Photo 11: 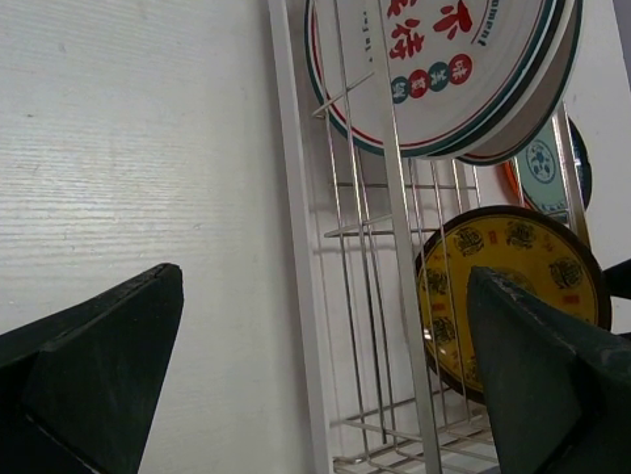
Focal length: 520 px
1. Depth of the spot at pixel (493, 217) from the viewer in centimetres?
38.8
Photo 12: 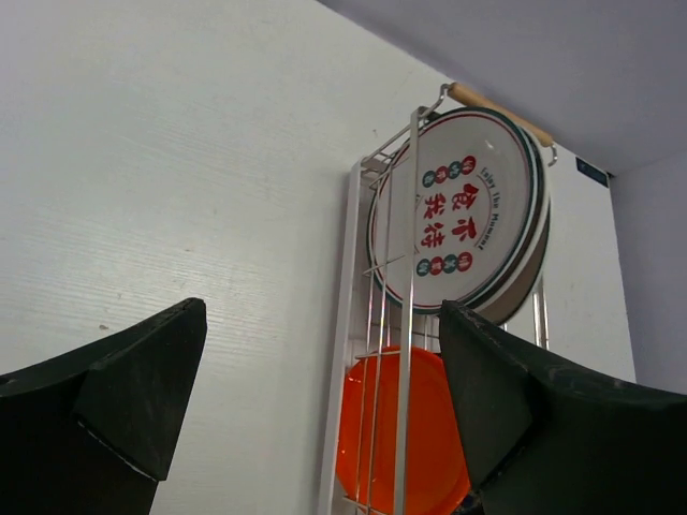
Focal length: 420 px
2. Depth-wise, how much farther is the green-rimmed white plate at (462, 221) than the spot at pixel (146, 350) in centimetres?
28.9
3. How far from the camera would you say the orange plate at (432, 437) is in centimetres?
34.9
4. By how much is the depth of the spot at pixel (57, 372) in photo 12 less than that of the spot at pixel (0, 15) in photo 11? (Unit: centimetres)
23.8
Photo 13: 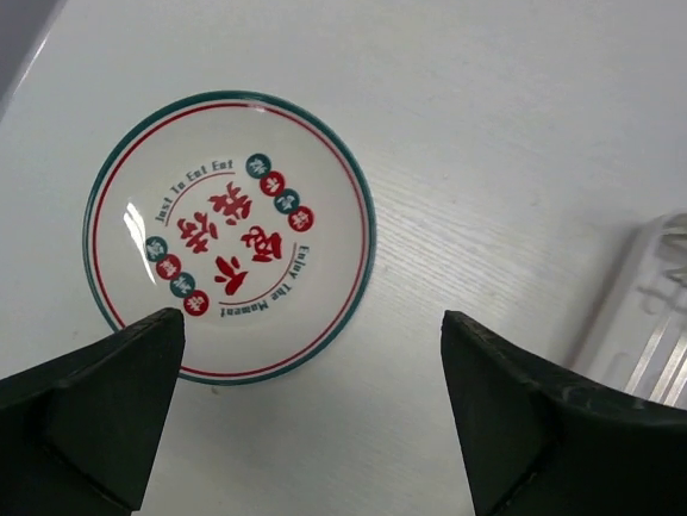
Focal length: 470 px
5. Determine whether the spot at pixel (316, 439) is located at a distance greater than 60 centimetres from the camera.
no
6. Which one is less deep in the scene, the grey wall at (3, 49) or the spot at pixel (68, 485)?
spot at pixel (68, 485)
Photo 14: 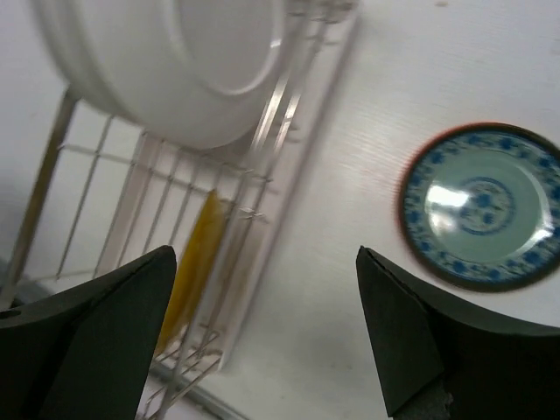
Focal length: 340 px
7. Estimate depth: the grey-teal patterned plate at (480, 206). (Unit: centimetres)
31.2
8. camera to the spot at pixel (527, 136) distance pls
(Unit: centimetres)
30.0
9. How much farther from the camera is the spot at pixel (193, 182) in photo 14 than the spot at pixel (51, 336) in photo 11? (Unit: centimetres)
30.6
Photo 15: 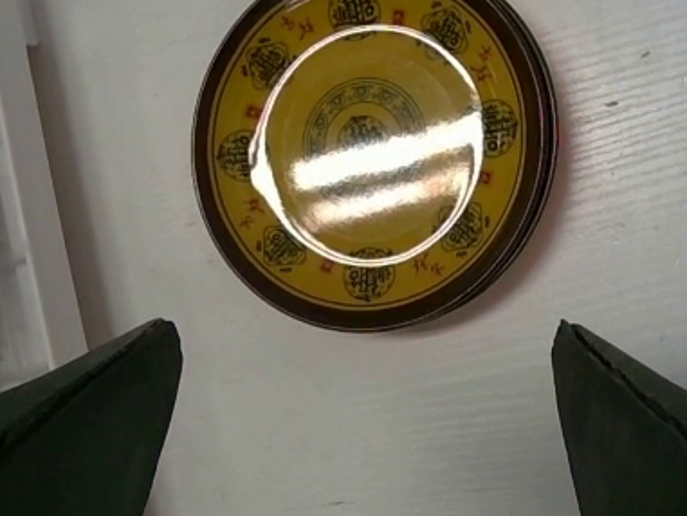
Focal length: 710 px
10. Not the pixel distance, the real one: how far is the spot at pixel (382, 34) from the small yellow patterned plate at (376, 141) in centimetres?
4.4
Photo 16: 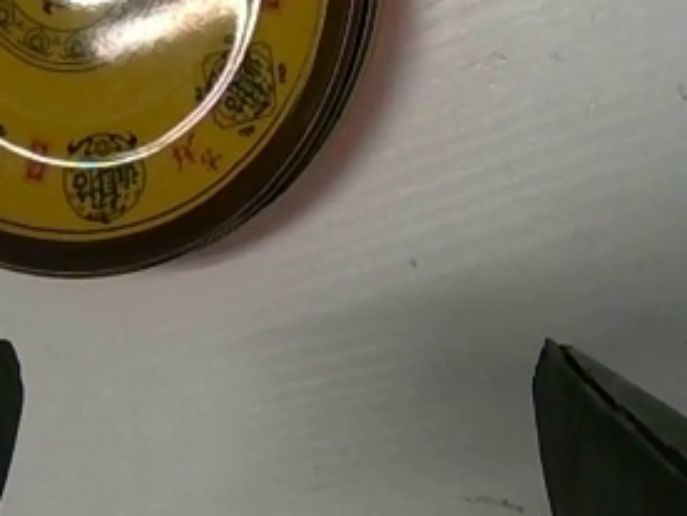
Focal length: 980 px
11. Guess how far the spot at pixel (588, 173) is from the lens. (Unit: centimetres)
23.5
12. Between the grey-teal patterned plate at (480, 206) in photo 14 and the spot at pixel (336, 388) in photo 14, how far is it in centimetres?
23.2
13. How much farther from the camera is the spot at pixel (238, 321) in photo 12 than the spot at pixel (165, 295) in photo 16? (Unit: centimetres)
15.3
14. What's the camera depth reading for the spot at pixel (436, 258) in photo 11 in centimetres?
41.5
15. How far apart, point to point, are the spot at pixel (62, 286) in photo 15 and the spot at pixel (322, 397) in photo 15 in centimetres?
14.5
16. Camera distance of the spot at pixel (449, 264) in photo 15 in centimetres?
27.8
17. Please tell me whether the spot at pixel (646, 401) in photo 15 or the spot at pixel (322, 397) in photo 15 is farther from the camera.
spot at pixel (322, 397) in photo 15
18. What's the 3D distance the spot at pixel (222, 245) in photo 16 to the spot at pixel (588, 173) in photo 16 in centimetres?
9.6
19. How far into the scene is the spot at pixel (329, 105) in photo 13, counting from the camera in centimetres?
35.5
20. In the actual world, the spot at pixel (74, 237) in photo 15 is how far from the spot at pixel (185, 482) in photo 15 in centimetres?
14.2
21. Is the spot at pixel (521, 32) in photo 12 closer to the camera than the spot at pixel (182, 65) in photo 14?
no
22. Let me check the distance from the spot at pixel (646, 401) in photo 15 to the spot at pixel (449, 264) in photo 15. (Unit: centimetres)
18.2
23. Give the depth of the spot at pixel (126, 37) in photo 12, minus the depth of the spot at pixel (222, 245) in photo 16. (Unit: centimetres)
17.4
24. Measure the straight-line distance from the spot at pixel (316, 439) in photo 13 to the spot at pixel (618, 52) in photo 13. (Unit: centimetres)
36.4
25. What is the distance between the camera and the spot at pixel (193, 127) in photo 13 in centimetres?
35.3
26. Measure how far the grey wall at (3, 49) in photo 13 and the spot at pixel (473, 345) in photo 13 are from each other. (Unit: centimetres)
42.8
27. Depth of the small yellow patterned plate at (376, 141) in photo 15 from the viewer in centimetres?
29.5
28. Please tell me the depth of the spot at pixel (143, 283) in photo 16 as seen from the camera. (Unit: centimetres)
26.9
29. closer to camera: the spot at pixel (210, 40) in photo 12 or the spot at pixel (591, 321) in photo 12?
spot at pixel (210, 40) in photo 12
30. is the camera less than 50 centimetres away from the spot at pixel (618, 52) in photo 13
yes
